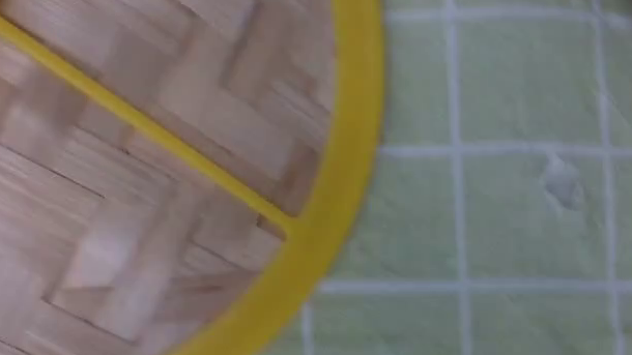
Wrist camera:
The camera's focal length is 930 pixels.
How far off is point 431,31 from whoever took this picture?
I'd estimate 28.4 cm.
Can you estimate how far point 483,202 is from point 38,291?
approx 13.0 cm
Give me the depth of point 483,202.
Approximately 27.9 cm.
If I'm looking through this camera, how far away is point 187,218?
The camera is 26.3 cm from point 187,218.
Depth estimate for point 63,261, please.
That's 25.4 cm.
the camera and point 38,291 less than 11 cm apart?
Nope.
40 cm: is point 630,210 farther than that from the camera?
Nope.
